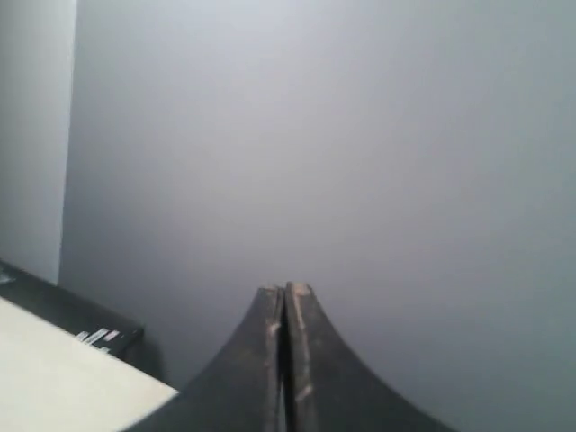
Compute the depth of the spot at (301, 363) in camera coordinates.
The spot at (301, 363) sits about 8.0 cm away.
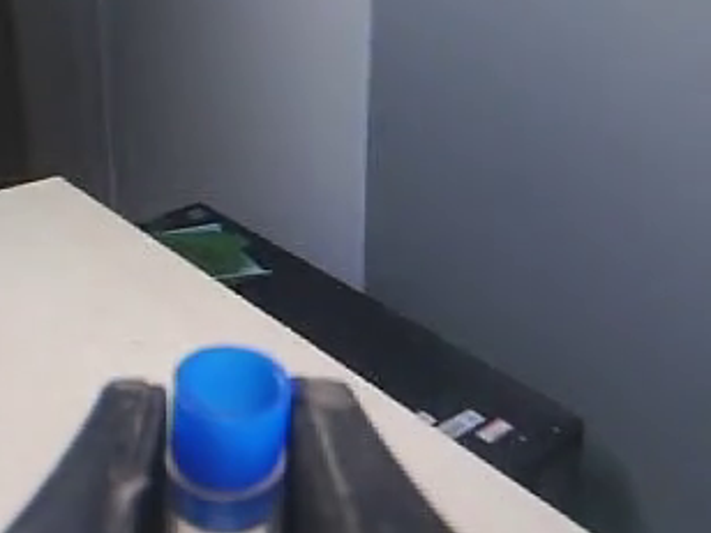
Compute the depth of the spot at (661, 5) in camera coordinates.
The spot at (661, 5) sits about 85.1 cm away.
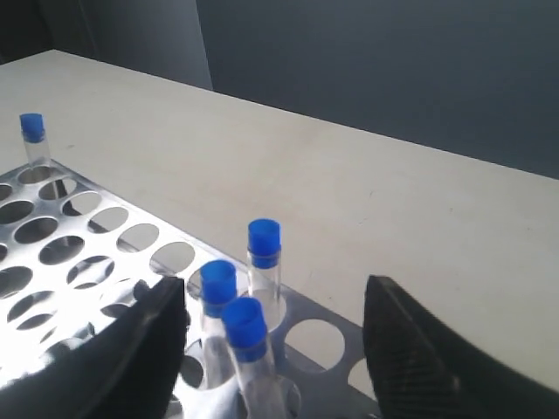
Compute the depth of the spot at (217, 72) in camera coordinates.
The spot at (217, 72) sits about 106.9 cm away.
